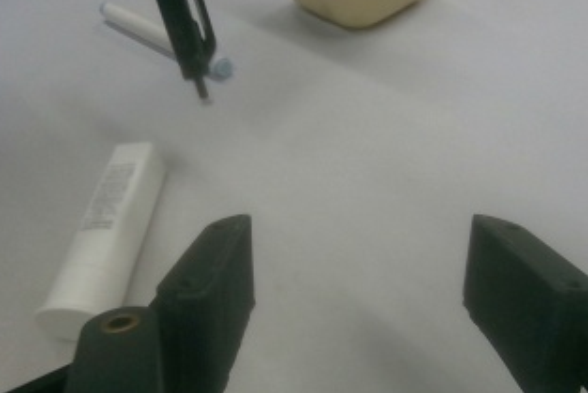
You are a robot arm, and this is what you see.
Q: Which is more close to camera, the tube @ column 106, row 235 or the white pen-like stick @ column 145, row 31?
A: tube
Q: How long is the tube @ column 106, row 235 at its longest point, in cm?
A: 8.9
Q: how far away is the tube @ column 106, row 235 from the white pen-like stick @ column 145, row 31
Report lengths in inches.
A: 7.5
